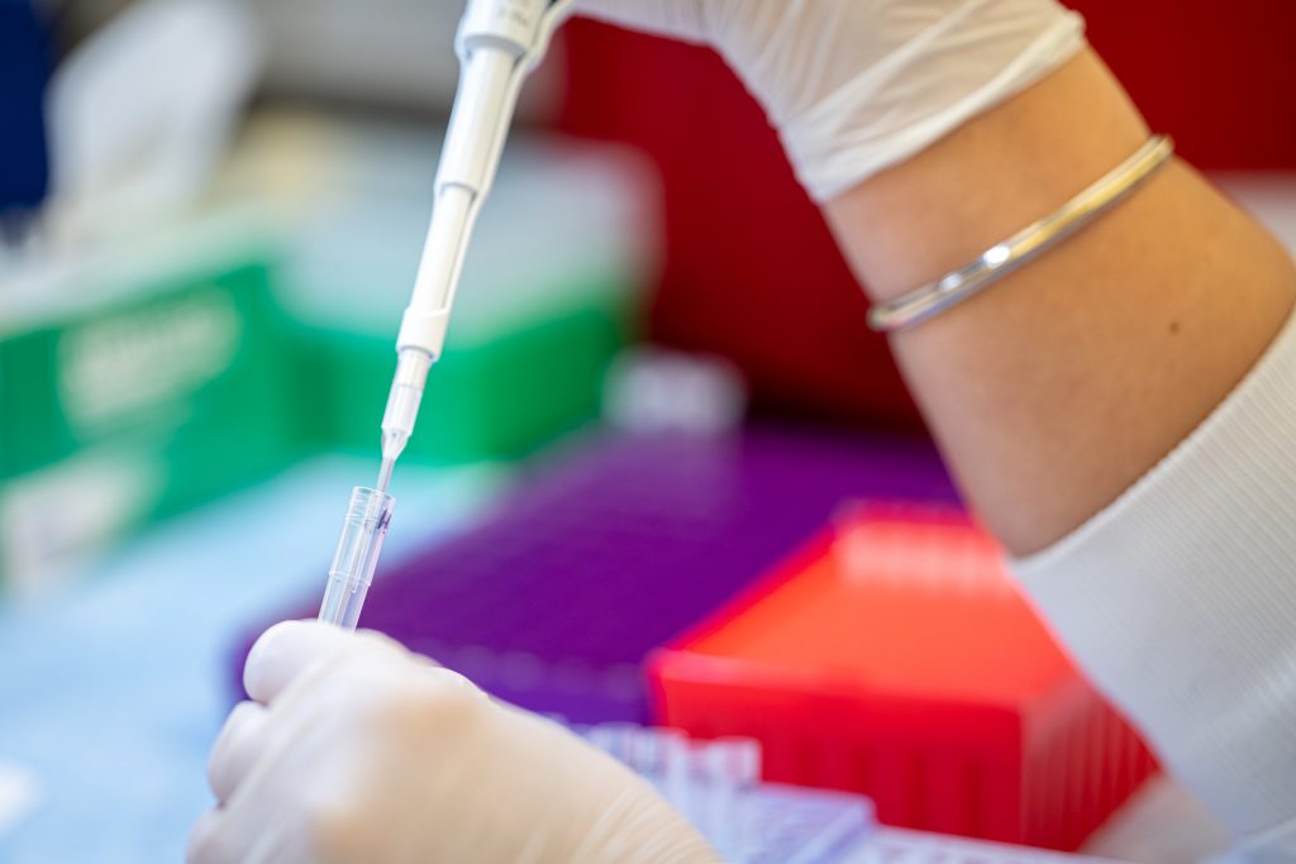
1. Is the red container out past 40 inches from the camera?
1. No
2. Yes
1
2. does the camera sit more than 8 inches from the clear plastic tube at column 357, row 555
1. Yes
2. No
1
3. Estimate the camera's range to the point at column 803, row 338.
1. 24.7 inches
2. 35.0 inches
2
